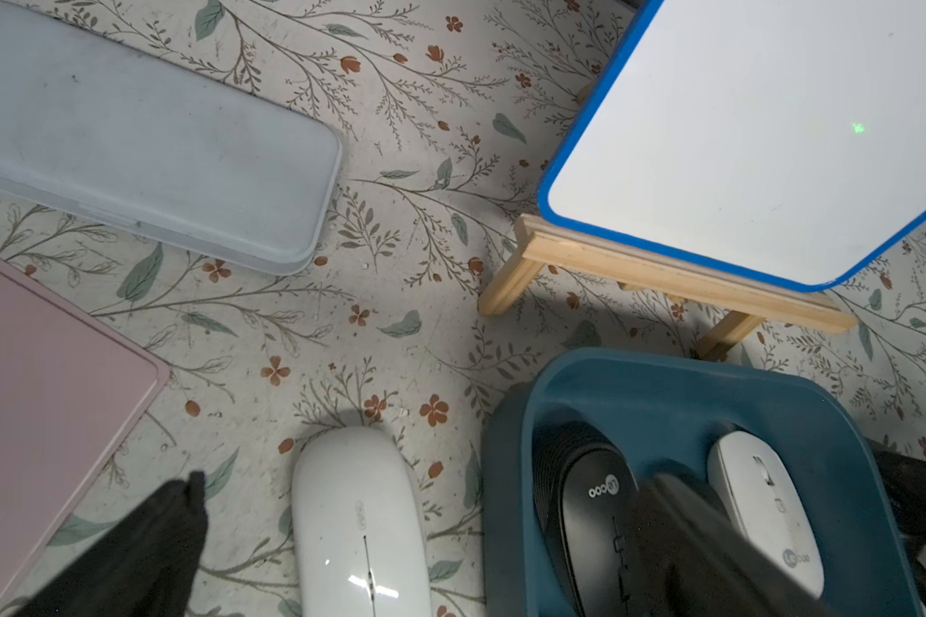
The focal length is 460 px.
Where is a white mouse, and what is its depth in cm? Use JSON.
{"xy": [361, 540], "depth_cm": 20.4}
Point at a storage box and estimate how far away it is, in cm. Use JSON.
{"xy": [680, 375], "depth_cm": 26.8}
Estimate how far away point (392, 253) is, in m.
0.295
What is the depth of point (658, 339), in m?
0.341
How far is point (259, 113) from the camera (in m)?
0.265
